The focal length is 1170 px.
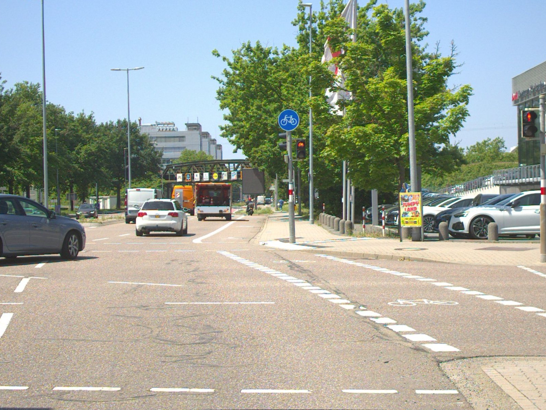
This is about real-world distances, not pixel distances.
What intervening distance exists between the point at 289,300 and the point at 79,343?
4522mm

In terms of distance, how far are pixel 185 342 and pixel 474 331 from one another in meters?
3.02

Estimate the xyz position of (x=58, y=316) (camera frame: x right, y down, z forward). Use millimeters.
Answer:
(-2483, 1285, 13567)

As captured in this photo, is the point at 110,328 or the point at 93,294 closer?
the point at 110,328

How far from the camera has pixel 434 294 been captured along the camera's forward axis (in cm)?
1607

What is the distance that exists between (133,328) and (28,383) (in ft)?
11.2

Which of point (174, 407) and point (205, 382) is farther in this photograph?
point (205, 382)

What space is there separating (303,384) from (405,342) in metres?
2.65

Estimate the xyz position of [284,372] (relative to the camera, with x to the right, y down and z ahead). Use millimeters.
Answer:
(92, 1349, 9481)

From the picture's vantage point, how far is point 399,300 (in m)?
15.2

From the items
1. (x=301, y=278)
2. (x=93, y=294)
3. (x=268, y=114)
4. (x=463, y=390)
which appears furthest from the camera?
(x=268, y=114)

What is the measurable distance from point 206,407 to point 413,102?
25615 millimetres

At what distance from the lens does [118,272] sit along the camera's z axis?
21019 millimetres

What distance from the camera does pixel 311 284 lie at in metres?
17.8

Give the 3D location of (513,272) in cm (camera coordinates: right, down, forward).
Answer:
(416, 116, 2016)

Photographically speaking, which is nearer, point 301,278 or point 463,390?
point 463,390

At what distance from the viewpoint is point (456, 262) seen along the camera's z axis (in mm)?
23884

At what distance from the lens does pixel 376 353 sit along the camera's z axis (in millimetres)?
10537

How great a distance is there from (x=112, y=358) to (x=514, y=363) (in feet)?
11.4

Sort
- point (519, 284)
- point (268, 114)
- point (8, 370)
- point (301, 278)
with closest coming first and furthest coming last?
point (8, 370)
point (519, 284)
point (301, 278)
point (268, 114)

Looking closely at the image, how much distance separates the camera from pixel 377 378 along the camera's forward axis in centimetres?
918

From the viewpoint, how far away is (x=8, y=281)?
738 inches

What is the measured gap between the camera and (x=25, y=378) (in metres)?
9.22
